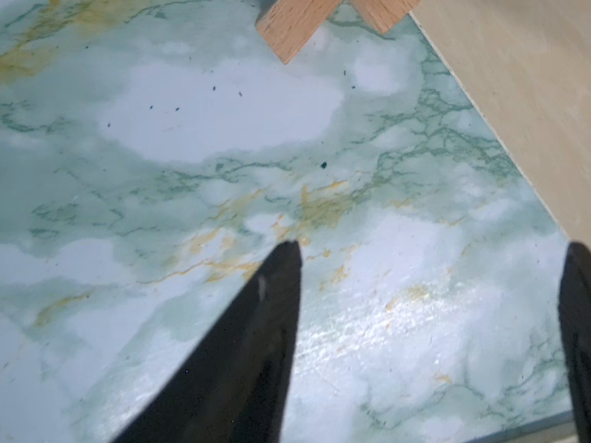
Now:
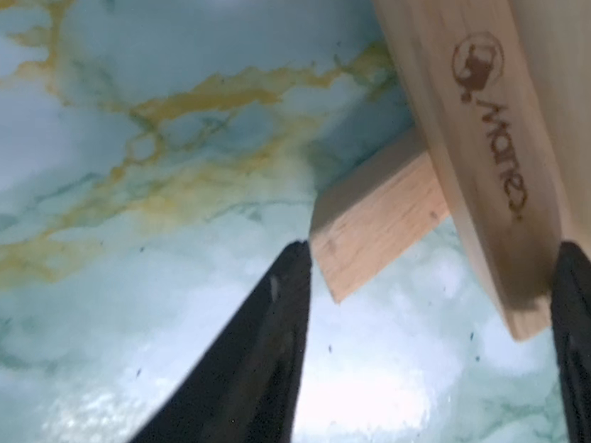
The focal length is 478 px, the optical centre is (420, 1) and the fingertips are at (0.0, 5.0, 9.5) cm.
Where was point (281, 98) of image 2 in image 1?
out of view
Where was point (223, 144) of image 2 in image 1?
out of view
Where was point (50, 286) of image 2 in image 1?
[31, 78]
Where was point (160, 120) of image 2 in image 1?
out of view
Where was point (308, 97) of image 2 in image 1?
out of view
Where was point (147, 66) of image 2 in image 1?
out of view
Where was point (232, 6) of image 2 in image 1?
out of view
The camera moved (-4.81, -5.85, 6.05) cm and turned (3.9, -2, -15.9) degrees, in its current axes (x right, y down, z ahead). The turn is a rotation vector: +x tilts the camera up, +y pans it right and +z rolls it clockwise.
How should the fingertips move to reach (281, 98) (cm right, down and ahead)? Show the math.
Same point in image 1: out of view, so can't triangulate
Depth ≈ 11.8 cm
Right of the camera = (x − centre x) × depth ÷ focal length = (281 − 420) × 11.8 ÷ 478 = -3.4 cm
Down from the camera = (y − centre y) × depth ÷ focal length = (98 − 1) × 11.8 ÷ 478 = 2.4 cm
Offset = (right, down, depth) − fingertips = (-3.4, 2.4, 11.8) − (0.0, 5.0, 9.5) = (-3.4, -2.6, 2.3) cm
Between the fingers? no
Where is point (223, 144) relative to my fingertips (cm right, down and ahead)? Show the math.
Same point in image 1: out of view, so can't triangulate
Depth ≈ 11.4 cm
Right of the camera ≈ -4.7 cm
Down from the camera ≈ 3.2 cm
Offset = (right, down, depth) − fingertips = (-4.7, 3.2, 11.4) − (0.0, 5.0, 9.5) = (-4.7, -1.8, 1.9) cm
Between the fingers? no
